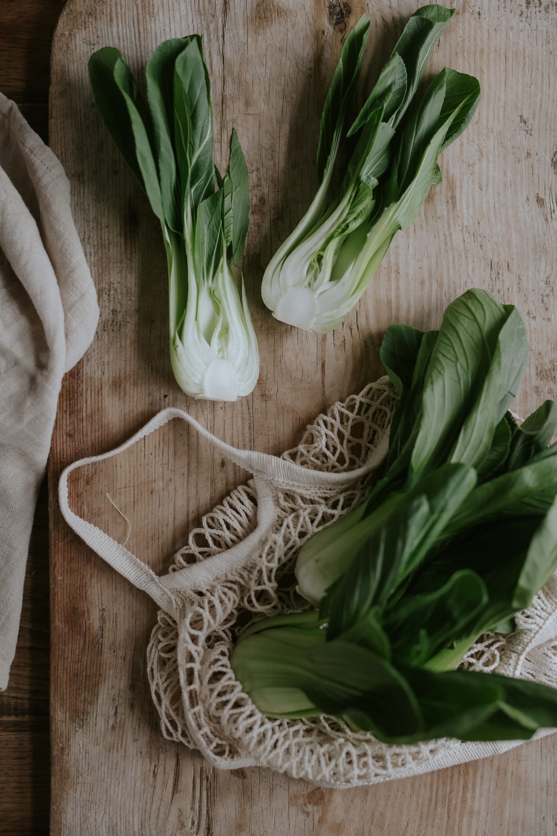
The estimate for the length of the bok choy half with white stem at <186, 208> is 0.222 m.
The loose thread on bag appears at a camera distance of 0.470 m.
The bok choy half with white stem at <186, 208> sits 0.439 m from the camera.
